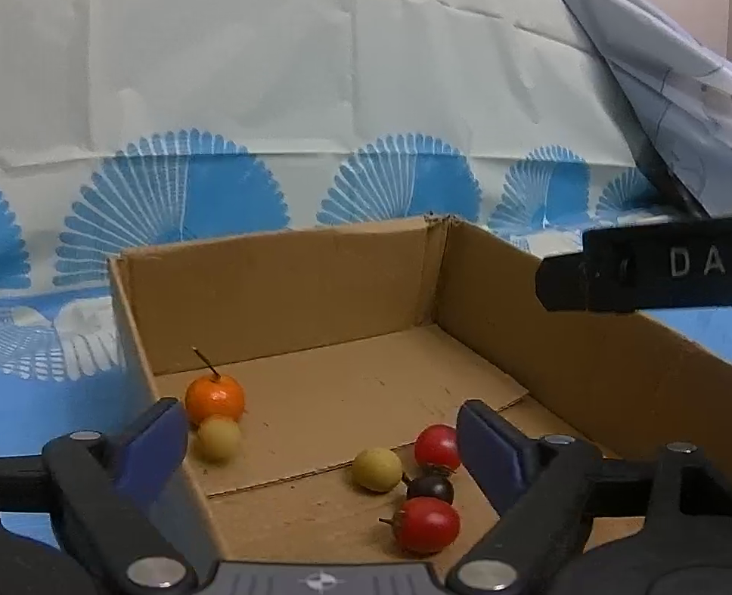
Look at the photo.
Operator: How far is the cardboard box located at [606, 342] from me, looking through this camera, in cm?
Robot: 35.5 centimetres
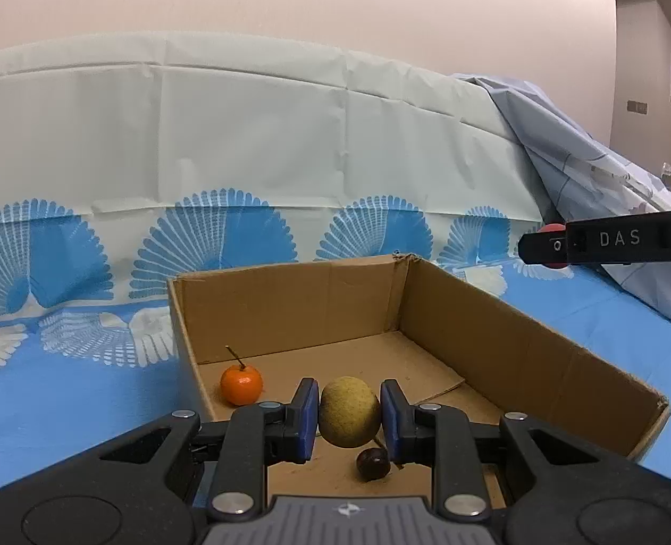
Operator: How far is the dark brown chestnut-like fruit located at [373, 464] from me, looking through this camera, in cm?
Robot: 27.1 centimetres
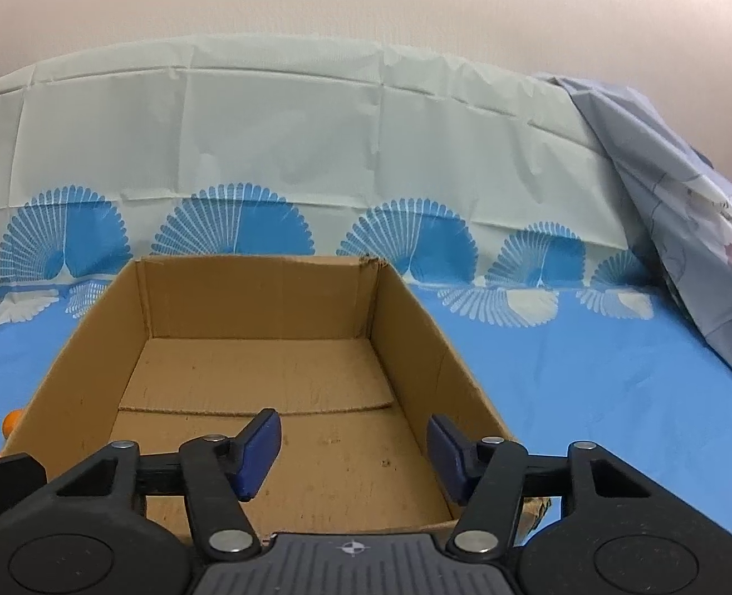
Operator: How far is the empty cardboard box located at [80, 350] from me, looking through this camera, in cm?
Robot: 26.3 centimetres
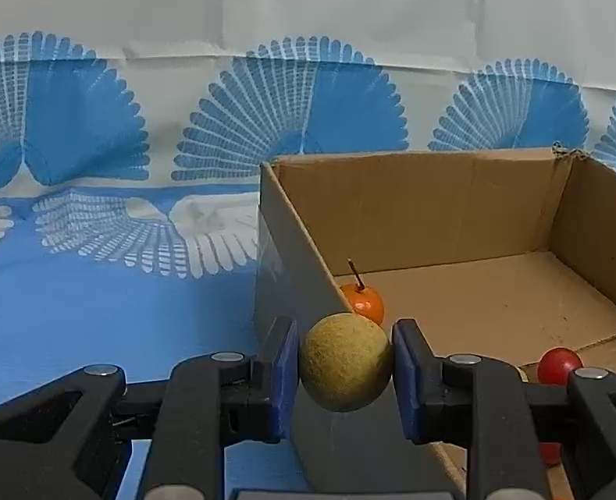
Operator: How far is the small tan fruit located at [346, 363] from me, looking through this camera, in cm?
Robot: 13.6 centimetres
